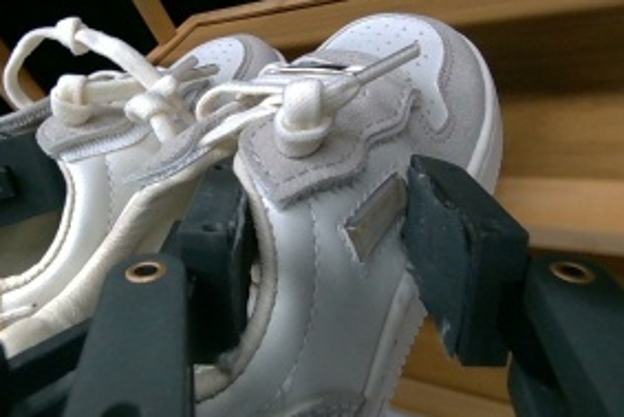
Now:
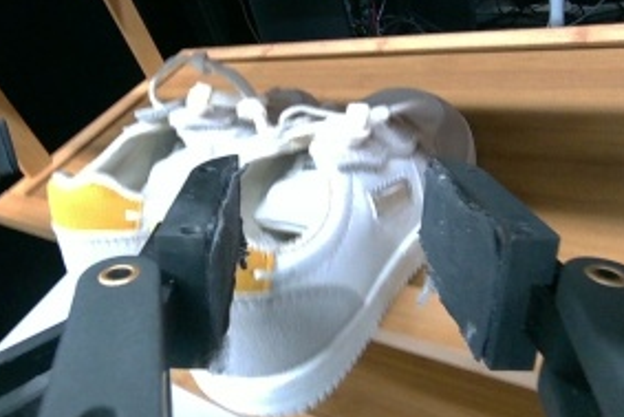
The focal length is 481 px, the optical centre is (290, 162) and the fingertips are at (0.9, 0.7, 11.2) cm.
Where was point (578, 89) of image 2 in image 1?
out of view
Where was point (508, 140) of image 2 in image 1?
[559, 37]
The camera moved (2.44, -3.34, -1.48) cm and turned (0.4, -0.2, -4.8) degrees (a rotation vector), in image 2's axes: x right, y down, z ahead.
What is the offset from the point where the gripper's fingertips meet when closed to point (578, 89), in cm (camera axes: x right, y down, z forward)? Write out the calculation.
In image 1: out of view, so can't triangulate
Estimated depth ≈ 24.5 cm
Right of the camera ≈ 14.8 cm
Down from the camera ≈ -3.8 cm
From the fingertips = (right, down, depth) - fingertips = (14.8, -3.8, 24.5) - (0.9, 0.7, 11.2) = (13.9, -4.5, 13.3) cm
Between the fingers? no
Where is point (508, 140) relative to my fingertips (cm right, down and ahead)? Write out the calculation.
In image 1: (559, 37)
Lens distortion: small
Corrected for the turn = (559, 37) rotated by (-0.4, 0.2, 4.8) degrees = (570, 63)
Shift in y = 63 - 140 = -77 px
Pixels from centre = 63 - 162 = -99 px
Depth = (focal length × move down - pixels from centre × move ahead) / shift = (481 × (-3.34) - (-99) × (-1.48)) / (-77) = (-1606.54 - 146.52) / (-77) = -1753.06 / (-77) = 22.8 cm
Right of the camera = (x - centre x) × depth / focal length = (508 - 290) × 22.8 / 481 = 10.3 cm
Down from the camera = (y - centre y) × depth / focal length = (140 - 162) × 22.8 / 481 = -1.0 cm
From the fingertips = (right, down, depth) - fingertips = (10.3, -1.0, 22.8) - (0.9, 0.7, 11.2) = (9.4, -1.7, 11.6) cm
Between the fingers? no
